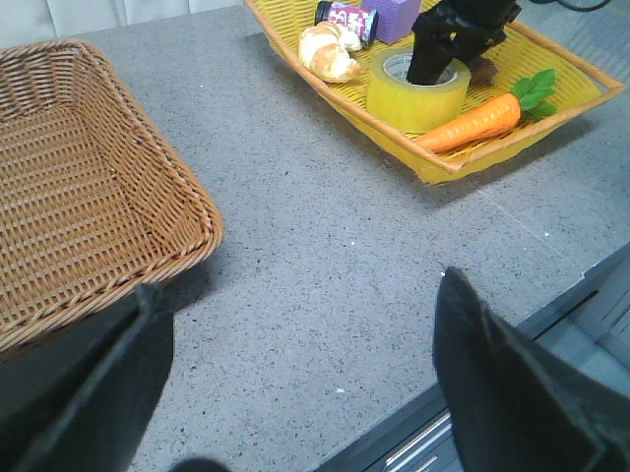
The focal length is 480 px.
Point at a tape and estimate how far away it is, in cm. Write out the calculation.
Pixel: (414, 108)
Edges: (369, 80), (462, 103)
Span in pixels = sqrt((462 - 369)^2 + (103 - 80)^2) = 96 px
Real span: about 10.3 cm
Depth = focal length * real span / span in pixels = 480 * 10.3 / 96 = 51.5 cm
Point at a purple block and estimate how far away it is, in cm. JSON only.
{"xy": [390, 31], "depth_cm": 65.9}
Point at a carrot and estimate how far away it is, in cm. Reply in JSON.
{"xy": [499, 113], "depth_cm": 50.6}
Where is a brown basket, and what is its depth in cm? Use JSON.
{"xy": [105, 213], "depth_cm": 41.0}
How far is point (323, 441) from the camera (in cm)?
30.6
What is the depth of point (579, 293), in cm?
43.4
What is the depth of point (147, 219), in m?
0.407
